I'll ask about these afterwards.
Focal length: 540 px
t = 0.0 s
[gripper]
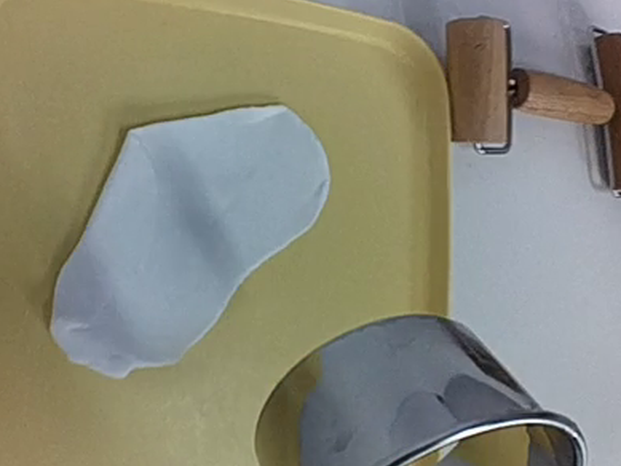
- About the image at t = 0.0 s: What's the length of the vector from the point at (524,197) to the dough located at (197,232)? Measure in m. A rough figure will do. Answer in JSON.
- {"answer_m": 0.19}
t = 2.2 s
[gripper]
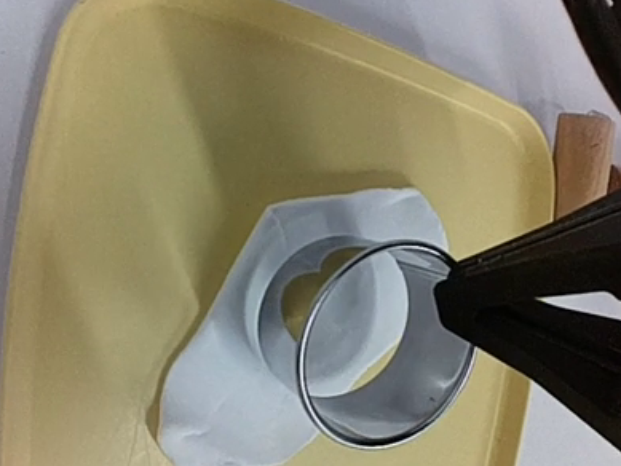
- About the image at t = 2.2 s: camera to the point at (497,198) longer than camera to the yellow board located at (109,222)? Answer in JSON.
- {"answer": true}
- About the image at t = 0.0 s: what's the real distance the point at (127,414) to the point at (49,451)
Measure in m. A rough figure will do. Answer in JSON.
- {"answer_m": 0.04}
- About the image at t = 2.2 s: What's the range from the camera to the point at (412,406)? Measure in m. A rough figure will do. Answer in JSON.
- {"answer_m": 0.16}
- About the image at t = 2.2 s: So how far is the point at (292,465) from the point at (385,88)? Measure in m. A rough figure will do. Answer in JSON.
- {"answer_m": 0.15}
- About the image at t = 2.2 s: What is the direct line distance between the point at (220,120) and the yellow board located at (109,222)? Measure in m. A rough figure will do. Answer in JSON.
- {"answer_m": 0.05}
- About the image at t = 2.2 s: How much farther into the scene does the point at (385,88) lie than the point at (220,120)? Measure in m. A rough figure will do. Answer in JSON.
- {"answer_m": 0.03}
